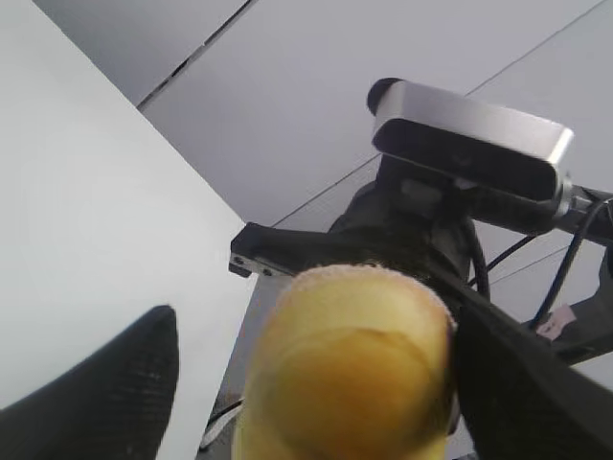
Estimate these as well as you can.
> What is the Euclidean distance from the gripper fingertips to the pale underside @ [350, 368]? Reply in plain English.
Straight-line range from the fingertips to the pale underside @ [350, 368]: 1.8 cm.
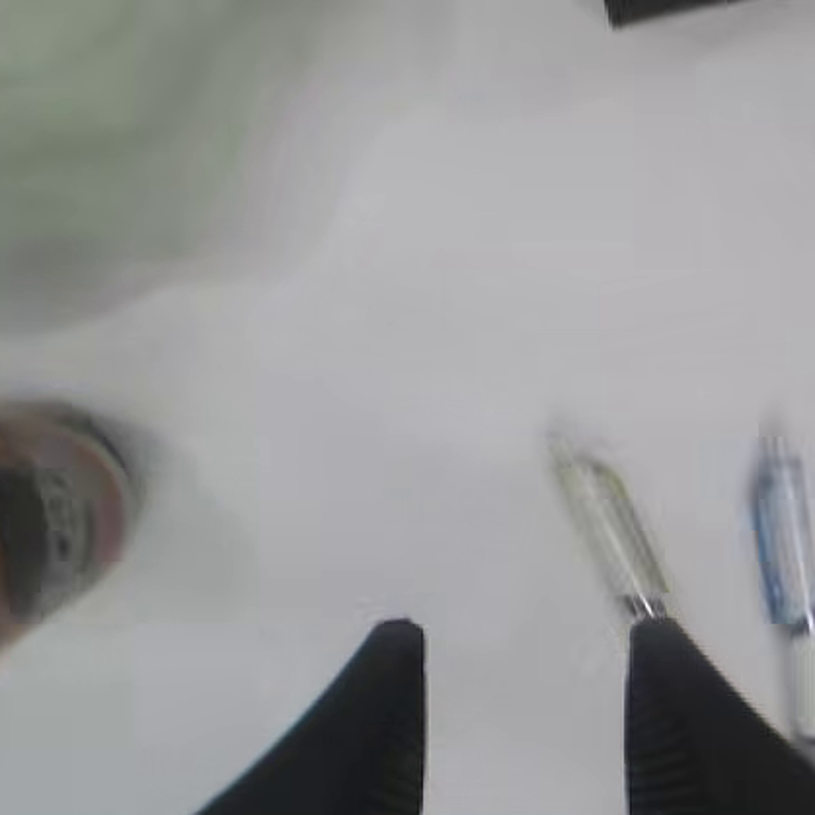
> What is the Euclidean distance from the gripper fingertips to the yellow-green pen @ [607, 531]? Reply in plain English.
Straight-line range from the fingertips to the yellow-green pen @ [607, 531]: 15.5 cm.
